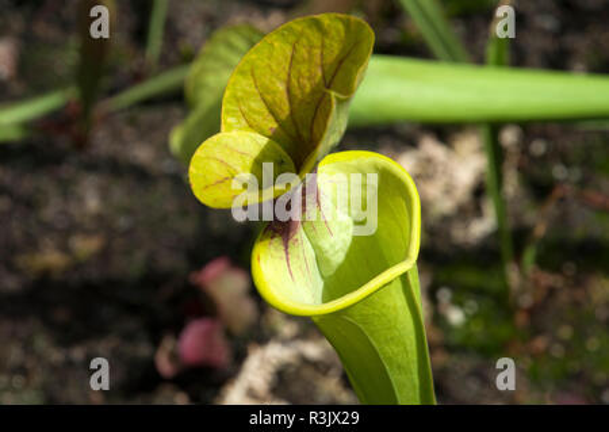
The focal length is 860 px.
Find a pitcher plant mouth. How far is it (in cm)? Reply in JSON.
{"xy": [363, 286], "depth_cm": 32.5}
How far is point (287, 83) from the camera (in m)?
0.32
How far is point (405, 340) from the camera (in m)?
0.34
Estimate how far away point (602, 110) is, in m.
0.41
